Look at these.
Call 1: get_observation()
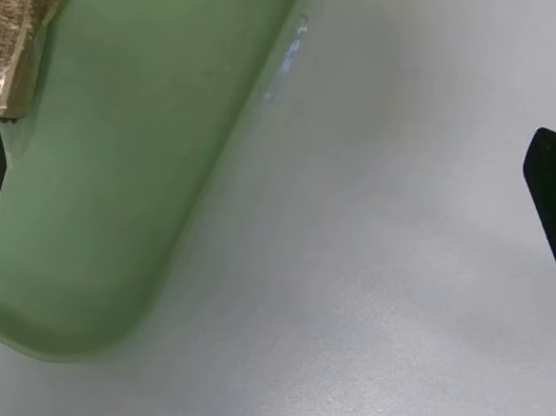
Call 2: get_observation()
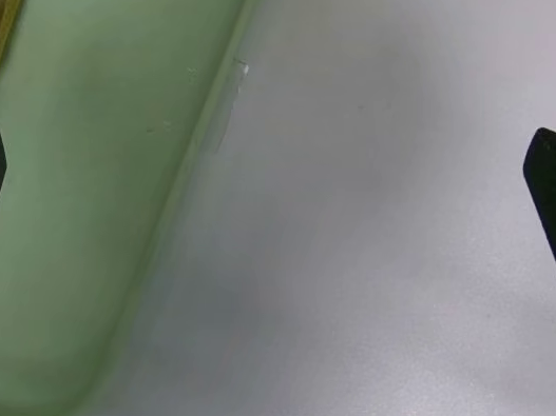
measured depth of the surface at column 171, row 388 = 222 mm.
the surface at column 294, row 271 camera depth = 220 mm.
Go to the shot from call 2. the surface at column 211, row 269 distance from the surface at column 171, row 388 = 41 mm.
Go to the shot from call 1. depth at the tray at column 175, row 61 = 227 mm.
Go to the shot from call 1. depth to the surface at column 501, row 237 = 231 mm.
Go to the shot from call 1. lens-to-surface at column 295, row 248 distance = 231 mm.
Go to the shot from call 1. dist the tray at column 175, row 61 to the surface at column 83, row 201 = 57 mm.
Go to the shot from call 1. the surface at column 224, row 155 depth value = 229 mm.
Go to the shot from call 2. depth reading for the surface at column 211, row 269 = 221 mm.
